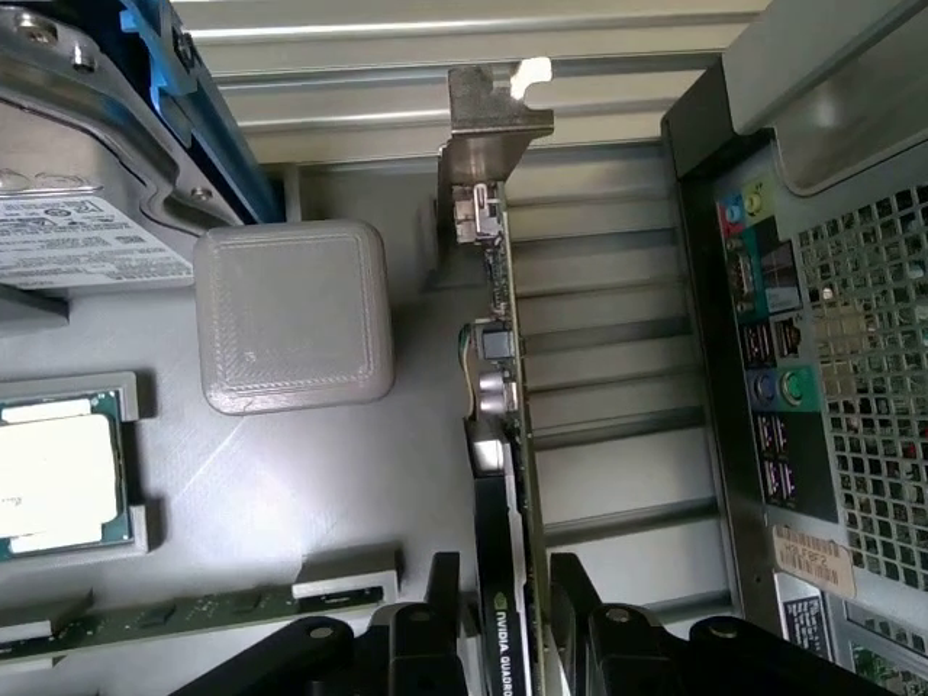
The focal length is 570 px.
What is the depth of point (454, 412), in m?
0.226
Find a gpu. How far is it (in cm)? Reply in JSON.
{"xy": [500, 479], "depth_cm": 14.7}
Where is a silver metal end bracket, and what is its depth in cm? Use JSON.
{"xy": [487, 131], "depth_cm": 10.2}
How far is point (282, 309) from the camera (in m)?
0.084
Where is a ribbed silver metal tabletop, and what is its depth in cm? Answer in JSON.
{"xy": [624, 364], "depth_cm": 23.8}
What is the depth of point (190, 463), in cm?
21.2
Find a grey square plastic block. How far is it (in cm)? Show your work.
Pixel: (295, 316)
Opposite edges: (198, 324), (389, 308)
Size in the image = √((389 − 198)² + (324 − 308)²) = 192 px
Physical size ≈ 2.8 cm
Depth = focal length × physical size / size in the image = 570 × 2.8 / 192 = 8.3 cm
